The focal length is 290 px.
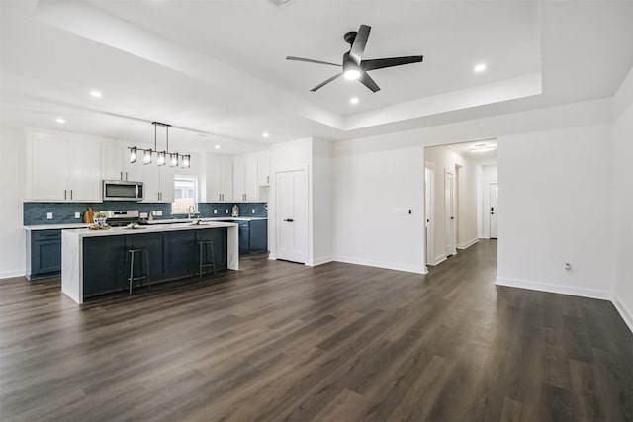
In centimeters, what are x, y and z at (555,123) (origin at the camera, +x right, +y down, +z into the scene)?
(347, -128, 426)

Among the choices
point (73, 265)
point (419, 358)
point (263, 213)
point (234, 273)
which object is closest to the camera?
point (419, 358)

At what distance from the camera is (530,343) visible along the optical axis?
108 inches

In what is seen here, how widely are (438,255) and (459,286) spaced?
6.27 feet

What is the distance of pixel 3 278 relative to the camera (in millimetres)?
5199

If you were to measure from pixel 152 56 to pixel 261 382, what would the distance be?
10.5 ft

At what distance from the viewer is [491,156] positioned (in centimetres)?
895

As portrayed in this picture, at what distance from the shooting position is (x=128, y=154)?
21.5ft

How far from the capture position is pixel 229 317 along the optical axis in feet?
11.0

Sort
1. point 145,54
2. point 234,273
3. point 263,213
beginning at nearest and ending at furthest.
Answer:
point 145,54 → point 234,273 → point 263,213

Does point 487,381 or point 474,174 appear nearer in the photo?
point 487,381

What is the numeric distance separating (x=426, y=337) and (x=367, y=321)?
0.64m

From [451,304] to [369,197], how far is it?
2894 millimetres

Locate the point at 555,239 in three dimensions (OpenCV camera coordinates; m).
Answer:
(3.49, 0.42, 4.29)

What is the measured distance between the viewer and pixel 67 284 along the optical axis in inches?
167

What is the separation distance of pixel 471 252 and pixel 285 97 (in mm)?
6289

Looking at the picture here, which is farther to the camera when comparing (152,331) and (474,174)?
(474,174)

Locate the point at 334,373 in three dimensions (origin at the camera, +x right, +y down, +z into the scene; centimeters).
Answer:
(14, 124, 225)

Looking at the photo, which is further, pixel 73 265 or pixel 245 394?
pixel 73 265

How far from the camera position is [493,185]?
10750 mm

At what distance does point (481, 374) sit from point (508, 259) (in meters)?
3.04

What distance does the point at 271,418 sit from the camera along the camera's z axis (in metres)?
1.76

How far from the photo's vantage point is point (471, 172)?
9.60 m
